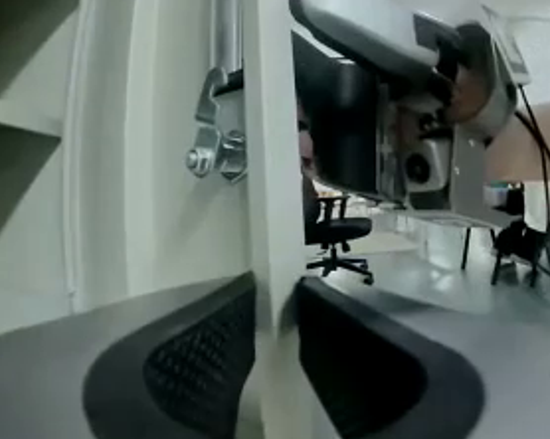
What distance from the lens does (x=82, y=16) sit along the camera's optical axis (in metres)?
0.233

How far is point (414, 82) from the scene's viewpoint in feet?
0.435

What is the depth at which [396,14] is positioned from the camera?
0.108 meters

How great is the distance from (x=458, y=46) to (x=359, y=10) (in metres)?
0.070

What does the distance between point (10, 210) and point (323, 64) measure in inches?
15.78

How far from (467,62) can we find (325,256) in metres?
2.336

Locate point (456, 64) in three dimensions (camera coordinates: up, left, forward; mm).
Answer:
(81, -103, 135)

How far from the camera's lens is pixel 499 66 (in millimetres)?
128

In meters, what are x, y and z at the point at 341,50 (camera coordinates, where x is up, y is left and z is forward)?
(0.076, -0.031, 0.119)

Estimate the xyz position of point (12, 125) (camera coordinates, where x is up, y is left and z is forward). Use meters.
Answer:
(0.073, 0.251, 0.220)

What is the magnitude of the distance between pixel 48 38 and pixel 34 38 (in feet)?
0.096

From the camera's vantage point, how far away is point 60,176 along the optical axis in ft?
0.948

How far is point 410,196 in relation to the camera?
0.565ft

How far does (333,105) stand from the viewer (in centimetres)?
16.0

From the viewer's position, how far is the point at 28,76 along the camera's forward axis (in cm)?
28.0

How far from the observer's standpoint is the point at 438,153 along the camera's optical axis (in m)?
0.145

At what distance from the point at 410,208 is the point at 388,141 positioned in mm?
44
